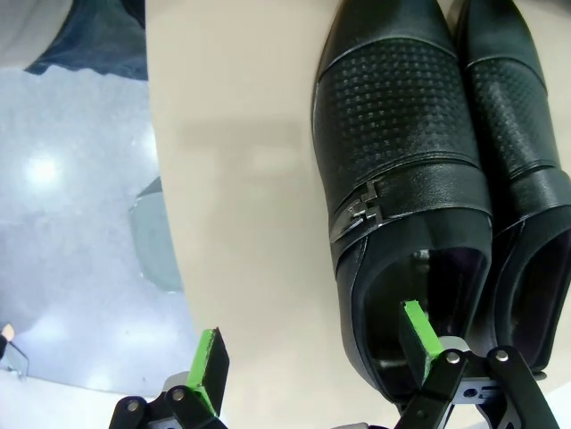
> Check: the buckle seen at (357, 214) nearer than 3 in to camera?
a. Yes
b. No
b. No
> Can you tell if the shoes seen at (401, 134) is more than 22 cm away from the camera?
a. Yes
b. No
b. No
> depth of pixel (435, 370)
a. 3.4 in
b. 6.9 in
a. 3.4 in
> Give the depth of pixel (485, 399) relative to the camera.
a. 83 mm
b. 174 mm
a. 83 mm
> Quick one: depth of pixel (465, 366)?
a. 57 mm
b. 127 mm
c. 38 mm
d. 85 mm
d. 85 mm
